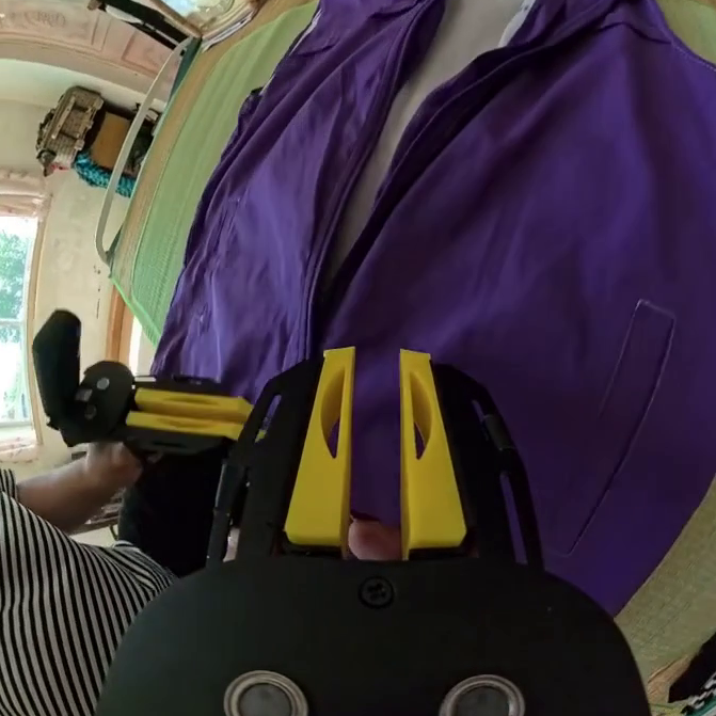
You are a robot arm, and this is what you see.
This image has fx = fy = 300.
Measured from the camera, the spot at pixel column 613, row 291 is 13.4 centimetres away.
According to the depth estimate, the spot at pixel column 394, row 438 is 21.0 centimetres from the camera.
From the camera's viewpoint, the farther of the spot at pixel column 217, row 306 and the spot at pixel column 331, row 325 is the spot at pixel column 217, row 306.
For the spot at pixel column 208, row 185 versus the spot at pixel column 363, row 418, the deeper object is the spot at pixel column 208, row 185.
